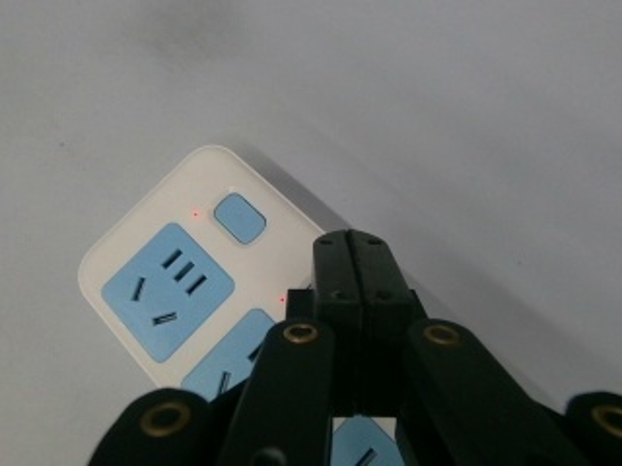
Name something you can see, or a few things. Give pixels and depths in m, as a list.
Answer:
- strip (172, 292): 0.134 m

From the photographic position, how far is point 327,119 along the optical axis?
178 millimetres

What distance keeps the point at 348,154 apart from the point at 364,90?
0.101 feet

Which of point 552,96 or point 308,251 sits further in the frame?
point 552,96

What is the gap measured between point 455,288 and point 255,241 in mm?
74

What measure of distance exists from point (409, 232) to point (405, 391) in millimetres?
95

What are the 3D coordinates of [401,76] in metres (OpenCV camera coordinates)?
(0.038, -0.066, 0.179)

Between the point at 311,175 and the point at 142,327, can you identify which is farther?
the point at 311,175

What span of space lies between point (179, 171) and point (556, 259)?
137 millimetres

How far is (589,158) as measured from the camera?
0.16 metres

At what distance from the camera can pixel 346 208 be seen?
166 millimetres

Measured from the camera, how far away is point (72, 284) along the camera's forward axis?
170 millimetres

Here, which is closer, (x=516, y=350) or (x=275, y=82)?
(x=516, y=350)

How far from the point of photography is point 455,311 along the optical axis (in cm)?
15.1

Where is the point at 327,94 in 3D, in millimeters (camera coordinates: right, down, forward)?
(7, -60, 181)

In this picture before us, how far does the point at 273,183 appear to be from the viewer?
0.17 meters

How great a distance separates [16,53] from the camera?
212 millimetres

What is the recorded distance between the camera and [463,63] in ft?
0.58
